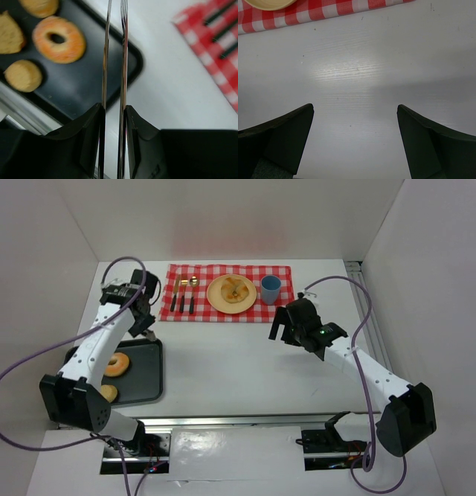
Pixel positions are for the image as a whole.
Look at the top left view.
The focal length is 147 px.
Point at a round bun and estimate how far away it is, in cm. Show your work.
Pixel: (24, 75)
Edge pixels: (13, 87), (35, 65)
Apparent size = sqrt((35 - 13)^2 + (87 - 65)^2) = 31 px
True size: about 6.4 cm
Depth = focal length * true size / apparent size = 147 * 6.4 / 31 = 30.3 cm
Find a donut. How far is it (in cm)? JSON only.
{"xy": [59, 39], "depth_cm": 29.5}
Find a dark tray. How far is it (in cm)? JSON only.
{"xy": [86, 86], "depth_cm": 33.0}
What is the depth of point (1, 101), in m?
0.356
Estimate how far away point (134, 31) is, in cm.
29.8
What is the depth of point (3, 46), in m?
0.283
